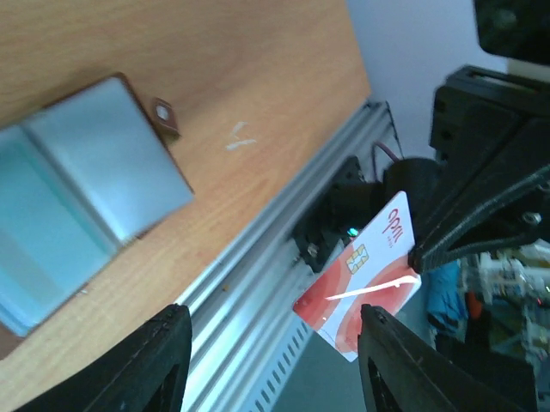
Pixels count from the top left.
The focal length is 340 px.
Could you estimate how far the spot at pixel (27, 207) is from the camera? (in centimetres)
18.4 centimetres
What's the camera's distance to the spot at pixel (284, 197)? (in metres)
0.389 metres
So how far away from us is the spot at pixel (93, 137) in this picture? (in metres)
0.203 metres
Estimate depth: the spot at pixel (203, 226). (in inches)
11.5 inches
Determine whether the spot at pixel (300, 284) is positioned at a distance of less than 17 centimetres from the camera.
no
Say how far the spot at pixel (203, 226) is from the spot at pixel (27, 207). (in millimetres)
134 millimetres
